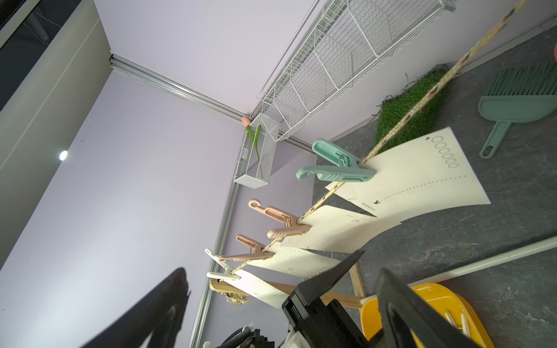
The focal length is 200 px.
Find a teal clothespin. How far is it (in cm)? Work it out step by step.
Position in the image: (347, 172)
Opposite edges: (335, 181), (337, 145)
Size in the image = √((337 − 335)² + (181 − 145)²) = 36 px
True size ≈ 2.9 cm
Distance from the camera = focal length × true size ÷ size in the image = 200 × 2.9 ÷ 36 = 16.1 cm
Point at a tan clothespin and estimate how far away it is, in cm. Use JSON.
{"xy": [258, 255], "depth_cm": 27.6}
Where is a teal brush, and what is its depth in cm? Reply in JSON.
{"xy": [511, 108], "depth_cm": 40.5}
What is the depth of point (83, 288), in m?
0.589
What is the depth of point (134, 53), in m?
0.721
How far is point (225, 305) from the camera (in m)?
0.747
